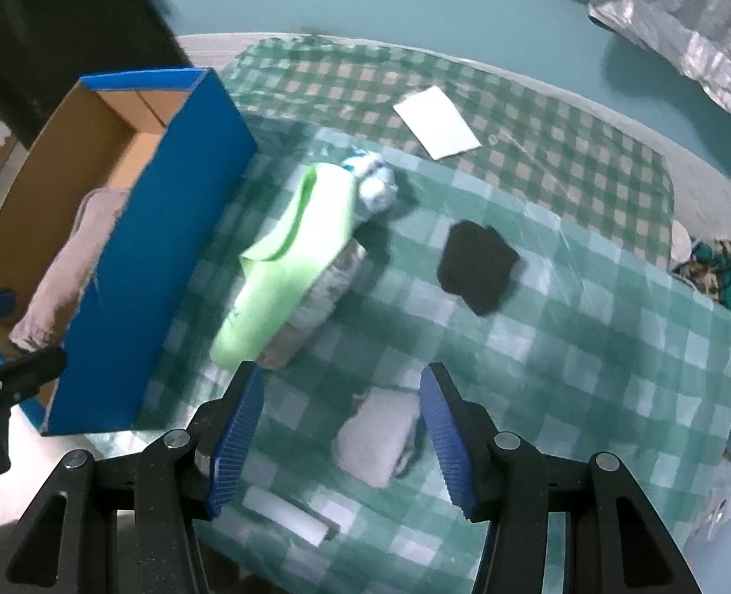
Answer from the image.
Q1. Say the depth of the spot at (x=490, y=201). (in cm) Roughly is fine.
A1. 29 centimetres

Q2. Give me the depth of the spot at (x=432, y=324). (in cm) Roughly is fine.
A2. 27 centimetres

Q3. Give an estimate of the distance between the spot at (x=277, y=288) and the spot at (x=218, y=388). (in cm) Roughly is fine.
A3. 11 centimetres

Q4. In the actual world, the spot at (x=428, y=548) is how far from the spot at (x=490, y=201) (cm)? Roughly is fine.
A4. 29 centimetres

